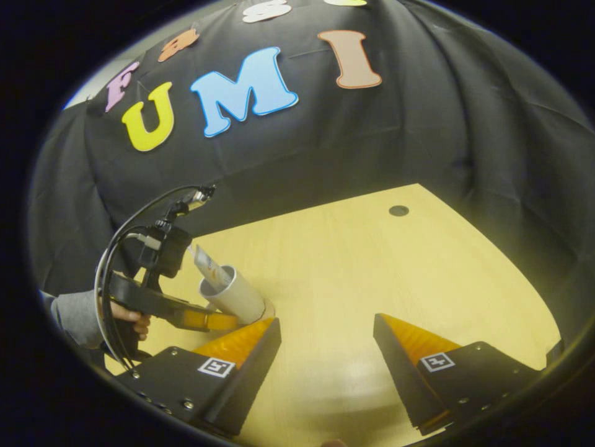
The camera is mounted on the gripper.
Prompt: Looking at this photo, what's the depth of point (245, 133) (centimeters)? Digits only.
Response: 61.8

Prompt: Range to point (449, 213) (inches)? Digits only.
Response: 16.5

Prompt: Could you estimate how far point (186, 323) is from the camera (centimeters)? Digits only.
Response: 21.5

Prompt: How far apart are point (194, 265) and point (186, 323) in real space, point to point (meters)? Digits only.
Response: 0.369

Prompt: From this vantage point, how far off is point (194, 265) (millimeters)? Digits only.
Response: 546

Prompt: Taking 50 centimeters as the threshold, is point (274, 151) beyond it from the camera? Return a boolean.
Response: true

